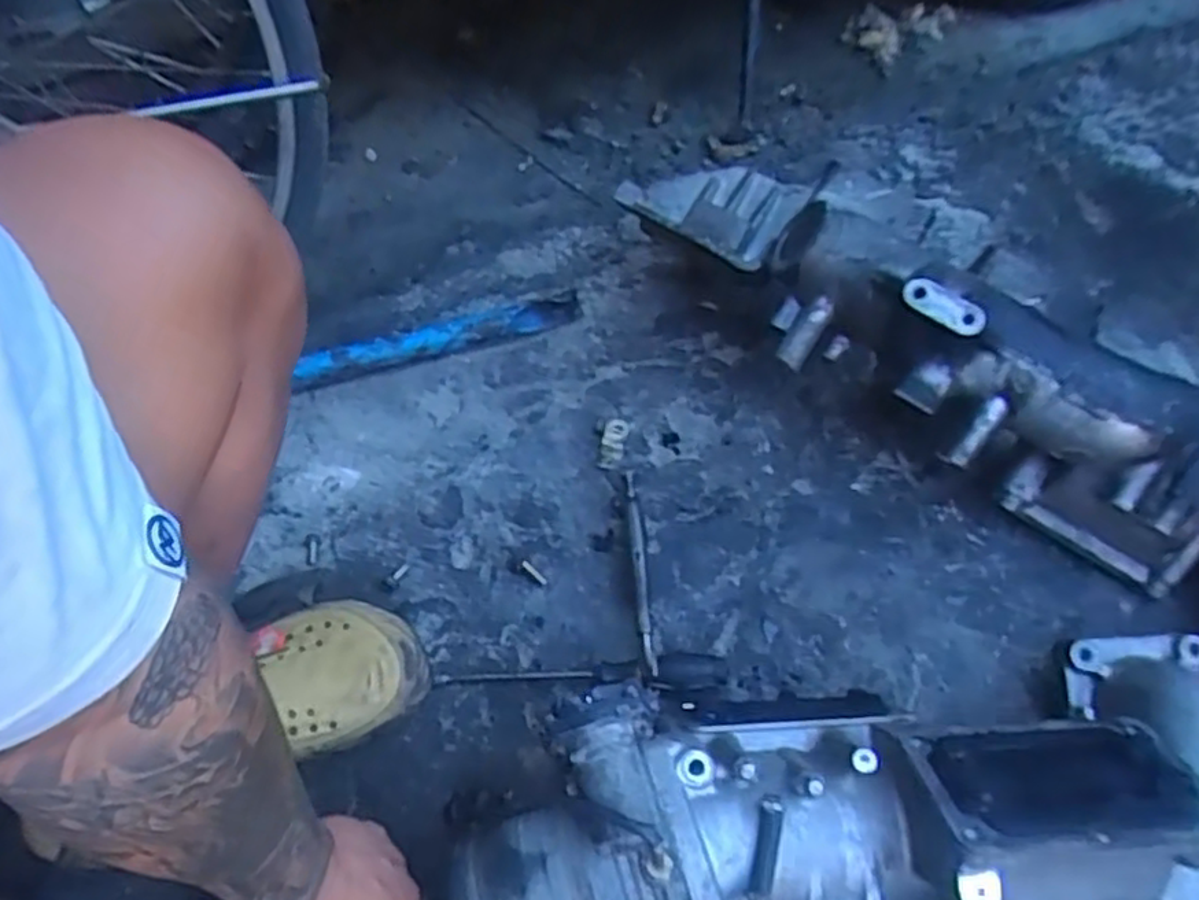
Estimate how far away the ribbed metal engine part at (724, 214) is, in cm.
80.4
